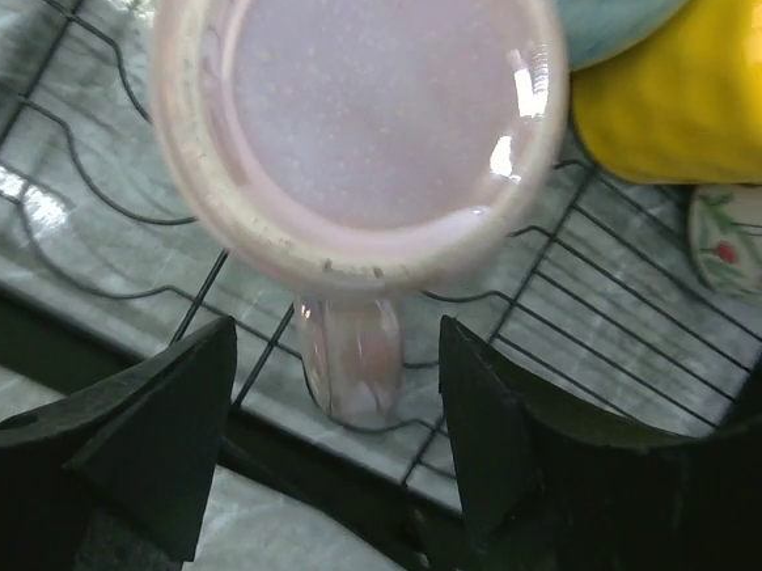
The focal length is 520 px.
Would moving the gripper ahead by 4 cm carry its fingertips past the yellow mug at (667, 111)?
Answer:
No
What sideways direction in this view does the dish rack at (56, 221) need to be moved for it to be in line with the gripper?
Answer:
Right
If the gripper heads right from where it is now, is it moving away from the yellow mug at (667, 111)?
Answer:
No
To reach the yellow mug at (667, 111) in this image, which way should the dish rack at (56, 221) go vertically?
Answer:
Up
